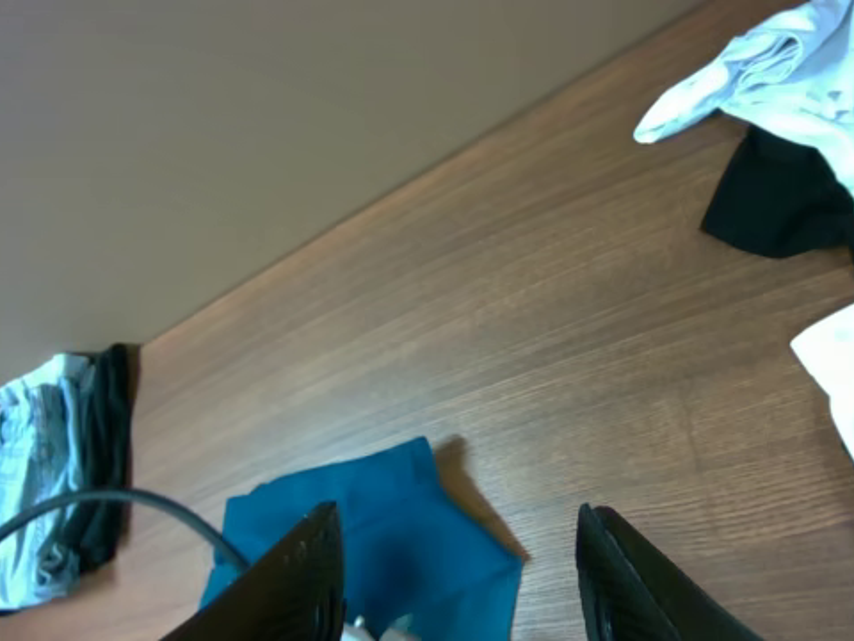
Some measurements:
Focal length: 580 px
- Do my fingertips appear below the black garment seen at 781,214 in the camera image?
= yes
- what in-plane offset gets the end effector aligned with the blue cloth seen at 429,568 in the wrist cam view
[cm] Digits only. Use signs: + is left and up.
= [+3.4, -27.4]
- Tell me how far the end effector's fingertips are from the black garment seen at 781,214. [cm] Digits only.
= 35.1
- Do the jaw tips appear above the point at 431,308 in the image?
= no
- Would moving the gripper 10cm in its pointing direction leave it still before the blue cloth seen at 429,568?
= yes
